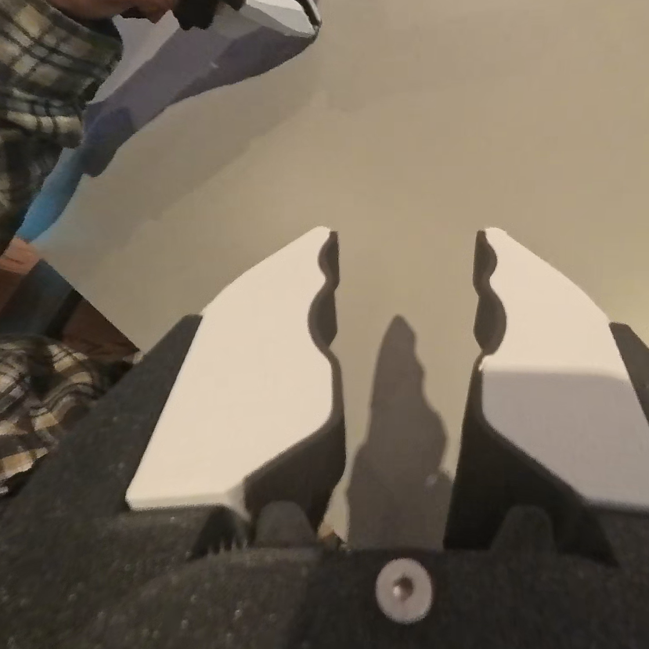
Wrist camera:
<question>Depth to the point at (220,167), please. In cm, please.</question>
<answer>34.7</answer>
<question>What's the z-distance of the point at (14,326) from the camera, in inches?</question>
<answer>21.7</answer>
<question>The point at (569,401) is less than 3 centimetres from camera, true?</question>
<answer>no</answer>
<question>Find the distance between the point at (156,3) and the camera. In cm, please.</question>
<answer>31.1</answer>
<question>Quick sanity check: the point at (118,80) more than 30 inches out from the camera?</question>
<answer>no</answer>
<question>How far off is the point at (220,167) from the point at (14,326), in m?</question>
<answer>0.331</answer>
